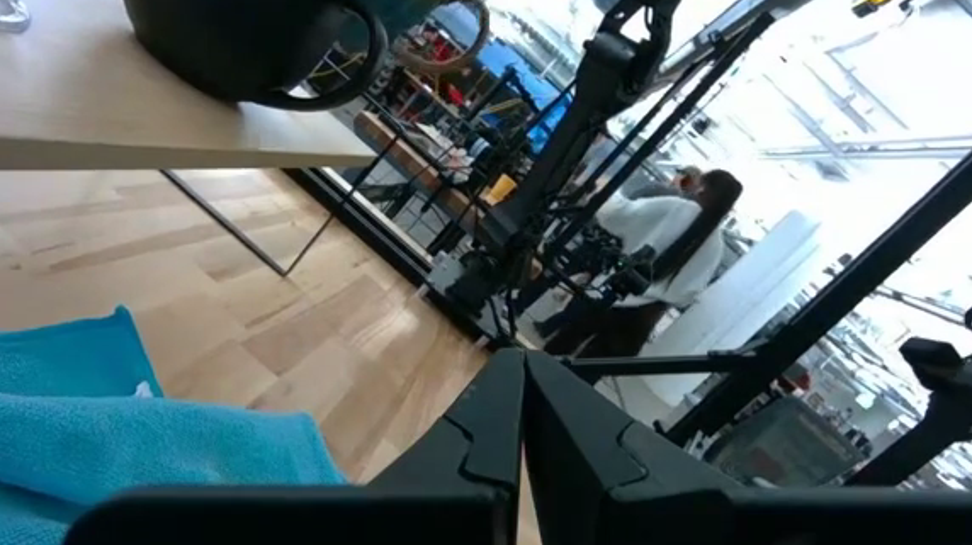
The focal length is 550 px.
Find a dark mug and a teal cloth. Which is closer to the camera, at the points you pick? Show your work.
Dark mug: at (240, 29), depth ~ 27.3 cm
Teal cloth: at (46, 440), depth ~ 22.2 cm
Compare the depths: 22.2 < 27.3
Closer: teal cloth
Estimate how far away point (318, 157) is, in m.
0.366
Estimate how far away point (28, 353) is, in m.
0.267
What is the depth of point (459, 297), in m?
0.791
